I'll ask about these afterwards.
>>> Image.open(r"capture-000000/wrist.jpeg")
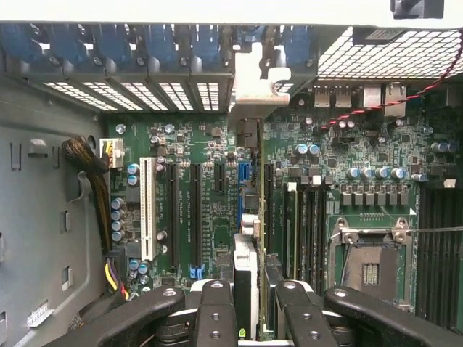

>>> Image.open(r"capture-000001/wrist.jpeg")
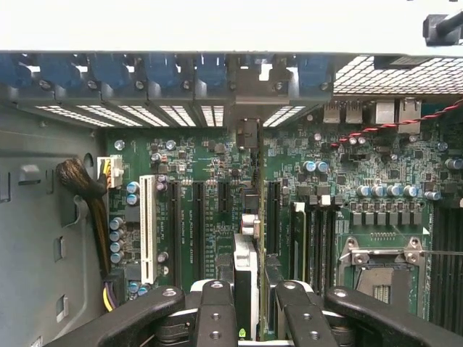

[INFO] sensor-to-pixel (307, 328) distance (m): 0.074
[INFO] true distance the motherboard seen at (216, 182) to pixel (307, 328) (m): 0.168
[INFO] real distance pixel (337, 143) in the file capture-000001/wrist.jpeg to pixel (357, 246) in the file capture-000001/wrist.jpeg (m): 0.092
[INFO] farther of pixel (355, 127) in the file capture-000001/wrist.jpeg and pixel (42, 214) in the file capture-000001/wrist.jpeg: pixel (355, 127) in the file capture-000001/wrist.jpeg
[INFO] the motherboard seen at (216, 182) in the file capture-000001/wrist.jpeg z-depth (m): 0.235
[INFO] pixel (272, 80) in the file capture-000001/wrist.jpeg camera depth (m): 0.127
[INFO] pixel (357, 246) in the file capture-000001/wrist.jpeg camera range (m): 0.241
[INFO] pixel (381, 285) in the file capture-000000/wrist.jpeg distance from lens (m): 0.255
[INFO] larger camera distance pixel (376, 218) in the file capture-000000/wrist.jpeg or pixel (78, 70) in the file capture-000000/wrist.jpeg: pixel (376, 218) in the file capture-000000/wrist.jpeg
